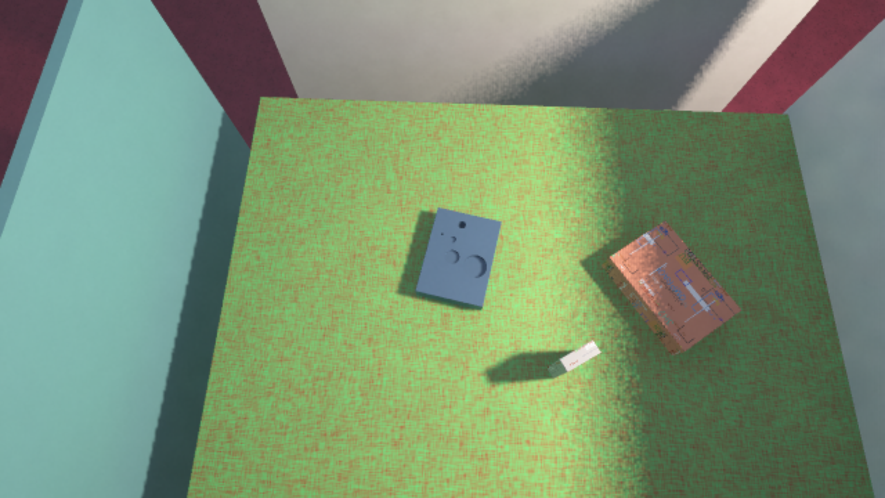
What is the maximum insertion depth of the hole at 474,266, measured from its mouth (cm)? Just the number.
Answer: 0.8
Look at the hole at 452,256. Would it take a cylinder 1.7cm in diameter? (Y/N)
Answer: Y
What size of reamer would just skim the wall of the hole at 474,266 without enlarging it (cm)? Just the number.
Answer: 4.2
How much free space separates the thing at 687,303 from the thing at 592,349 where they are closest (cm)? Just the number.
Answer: 12.9
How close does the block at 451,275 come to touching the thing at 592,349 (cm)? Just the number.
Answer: 14.3
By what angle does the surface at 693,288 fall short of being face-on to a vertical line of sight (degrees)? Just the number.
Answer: 0
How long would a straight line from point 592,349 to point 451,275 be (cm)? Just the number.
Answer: 25.8
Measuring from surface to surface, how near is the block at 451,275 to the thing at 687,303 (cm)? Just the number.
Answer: 19.0
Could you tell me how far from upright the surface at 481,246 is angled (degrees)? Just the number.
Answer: 90
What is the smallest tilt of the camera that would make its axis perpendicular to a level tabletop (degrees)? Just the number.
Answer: 20
